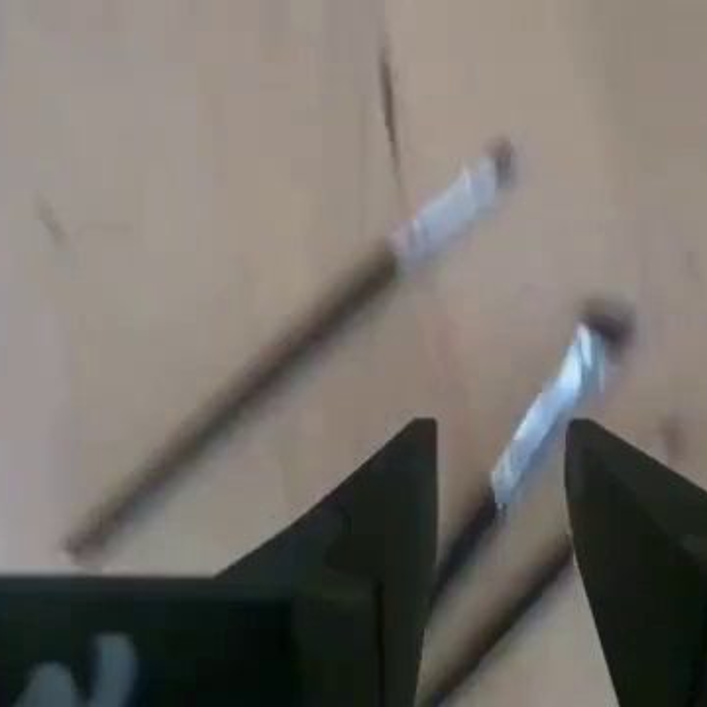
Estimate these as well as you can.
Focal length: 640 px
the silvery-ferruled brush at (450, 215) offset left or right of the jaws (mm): left 10
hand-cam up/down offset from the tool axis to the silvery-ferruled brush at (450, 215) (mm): up 34
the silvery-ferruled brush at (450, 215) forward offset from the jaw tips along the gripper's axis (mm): 56
